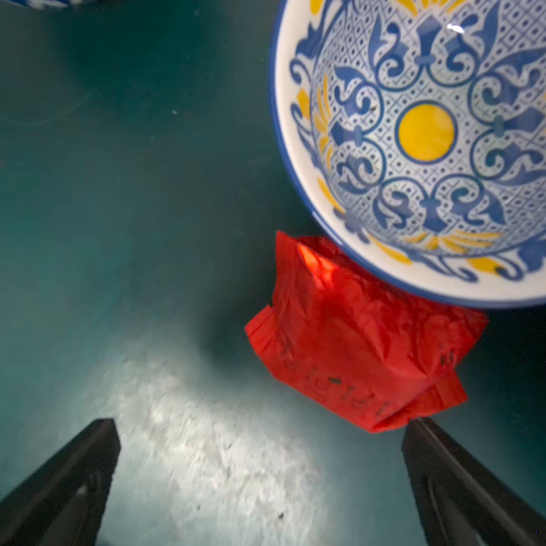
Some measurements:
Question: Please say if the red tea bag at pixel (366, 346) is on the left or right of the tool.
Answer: right

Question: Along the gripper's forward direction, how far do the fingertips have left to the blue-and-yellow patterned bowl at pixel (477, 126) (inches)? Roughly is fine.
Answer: 3

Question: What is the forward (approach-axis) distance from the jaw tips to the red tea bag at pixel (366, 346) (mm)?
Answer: 19

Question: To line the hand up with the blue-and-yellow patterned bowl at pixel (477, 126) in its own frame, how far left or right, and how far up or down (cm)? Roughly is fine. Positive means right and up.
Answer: +9, +8

